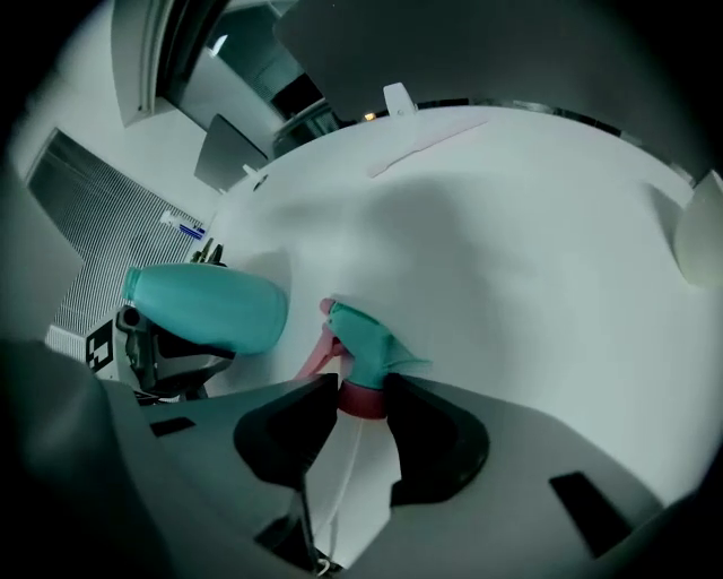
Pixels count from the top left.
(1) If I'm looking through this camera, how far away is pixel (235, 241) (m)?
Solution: Around 0.339 metres.
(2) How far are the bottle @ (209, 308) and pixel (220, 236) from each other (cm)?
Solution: Around 50.5 centimetres.
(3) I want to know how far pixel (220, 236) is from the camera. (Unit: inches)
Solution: Around 17.4 inches.
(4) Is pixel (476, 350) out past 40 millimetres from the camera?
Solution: Yes.
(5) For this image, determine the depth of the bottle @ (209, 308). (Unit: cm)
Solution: Around 11.1 centimetres.
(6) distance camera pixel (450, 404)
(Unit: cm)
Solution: Around 5.4 centimetres.
